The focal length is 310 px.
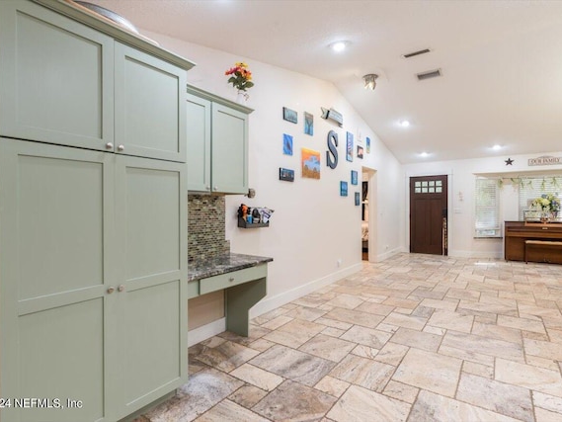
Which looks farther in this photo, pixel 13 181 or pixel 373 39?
pixel 373 39

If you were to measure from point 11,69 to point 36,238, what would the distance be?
2.34 ft

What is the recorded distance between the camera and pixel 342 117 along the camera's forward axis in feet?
16.8

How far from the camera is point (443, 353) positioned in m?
2.60

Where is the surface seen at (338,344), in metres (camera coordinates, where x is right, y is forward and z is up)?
(0.52, 2.79, -1.21)

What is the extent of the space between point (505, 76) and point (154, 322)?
5138 mm

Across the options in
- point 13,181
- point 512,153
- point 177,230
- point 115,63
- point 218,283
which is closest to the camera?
point 13,181

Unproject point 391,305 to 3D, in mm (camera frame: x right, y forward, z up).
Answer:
(1400, 3858, -1196)

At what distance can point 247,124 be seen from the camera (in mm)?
2982

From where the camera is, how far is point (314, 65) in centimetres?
388

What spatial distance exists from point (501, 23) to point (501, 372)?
3229 millimetres

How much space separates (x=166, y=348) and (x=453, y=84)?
495 centimetres

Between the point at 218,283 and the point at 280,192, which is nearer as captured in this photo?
the point at 218,283

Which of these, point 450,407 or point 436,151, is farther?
point 436,151

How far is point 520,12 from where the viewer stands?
2.83m

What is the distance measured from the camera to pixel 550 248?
21.1 feet

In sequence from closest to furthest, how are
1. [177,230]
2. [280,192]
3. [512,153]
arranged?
[177,230] < [280,192] < [512,153]

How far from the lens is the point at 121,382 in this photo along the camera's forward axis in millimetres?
1697

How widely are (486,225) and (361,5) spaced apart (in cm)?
685

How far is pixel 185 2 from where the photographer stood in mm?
2299

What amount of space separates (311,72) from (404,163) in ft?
16.8

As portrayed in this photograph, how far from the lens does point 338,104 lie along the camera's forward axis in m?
5.04

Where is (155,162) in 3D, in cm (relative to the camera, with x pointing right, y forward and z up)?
(-73, 182, 28)
